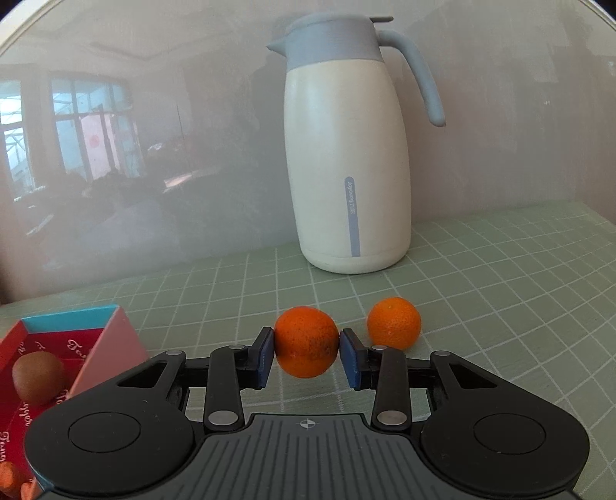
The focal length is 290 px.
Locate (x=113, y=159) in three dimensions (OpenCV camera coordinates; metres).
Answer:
(-0.275, -0.151, 0.320)

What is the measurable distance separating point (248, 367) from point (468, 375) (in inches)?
3.00

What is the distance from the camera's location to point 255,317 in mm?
253

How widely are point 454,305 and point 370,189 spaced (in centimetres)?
12.6

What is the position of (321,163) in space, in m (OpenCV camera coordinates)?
(0.012, -0.090, 0.243)

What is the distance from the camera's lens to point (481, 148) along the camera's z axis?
35.2cm

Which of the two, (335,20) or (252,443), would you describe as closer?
(252,443)

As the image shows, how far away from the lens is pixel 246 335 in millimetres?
233

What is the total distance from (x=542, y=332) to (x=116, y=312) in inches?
13.26

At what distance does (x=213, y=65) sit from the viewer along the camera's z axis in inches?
11.15

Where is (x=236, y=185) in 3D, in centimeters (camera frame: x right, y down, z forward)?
(-9.3, -10.5, 35.8)

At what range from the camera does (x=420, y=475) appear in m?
0.041

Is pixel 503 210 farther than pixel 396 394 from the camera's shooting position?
Yes

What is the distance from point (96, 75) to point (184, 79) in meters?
0.152

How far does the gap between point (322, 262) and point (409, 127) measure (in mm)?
223

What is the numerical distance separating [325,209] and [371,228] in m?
0.046

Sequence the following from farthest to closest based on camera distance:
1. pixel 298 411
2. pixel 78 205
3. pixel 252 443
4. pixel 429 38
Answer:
pixel 78 205 → pixel 429 38 → pixel 298 411 → pixel 252 443

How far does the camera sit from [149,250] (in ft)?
1.263

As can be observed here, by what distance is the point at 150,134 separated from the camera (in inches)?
12.33

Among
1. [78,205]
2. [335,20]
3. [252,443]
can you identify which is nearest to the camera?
[252,443]

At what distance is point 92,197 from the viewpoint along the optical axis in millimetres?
338

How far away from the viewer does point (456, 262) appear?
0.911 ft

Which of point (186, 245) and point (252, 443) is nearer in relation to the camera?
point (252, 443)
